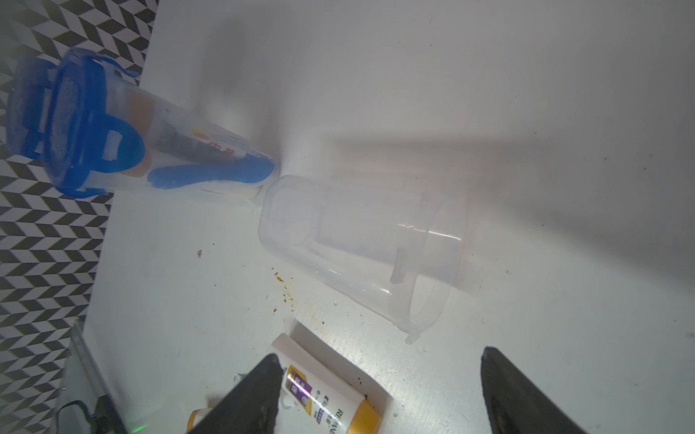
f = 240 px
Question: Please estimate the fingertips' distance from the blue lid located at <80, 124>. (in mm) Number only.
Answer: 203

